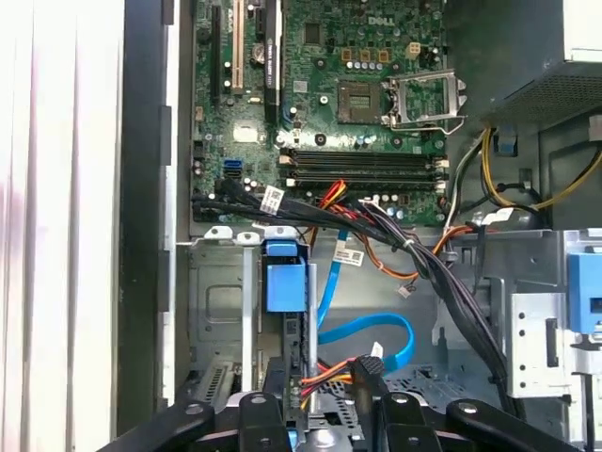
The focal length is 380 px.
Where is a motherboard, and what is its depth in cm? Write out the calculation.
Position in the image: (357, 93)
Opposite edges: (195, 106), (455, 113)
Size in the image = sqrt((455 - 195)**2 + (113 - 106)**2) = 260 px
Real size ~ 24.1 cm
Depth = focal length * real size / size in the image = 380 * 24.1 / 260 = 35.2 cm
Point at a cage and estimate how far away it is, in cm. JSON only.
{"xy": [221, 301], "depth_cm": 35.7}
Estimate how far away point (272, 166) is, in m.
0.351
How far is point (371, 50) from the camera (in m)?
0.365
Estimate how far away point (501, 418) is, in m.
0.102
